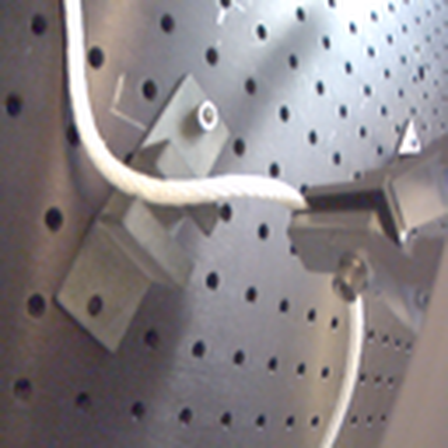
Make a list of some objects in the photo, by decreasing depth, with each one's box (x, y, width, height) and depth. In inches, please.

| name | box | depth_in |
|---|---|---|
| silver bolt | [196, 102, 24, 31] | 6.2 |
| gray metal bracket | [56, 77, 172, 273] | 4.9 |

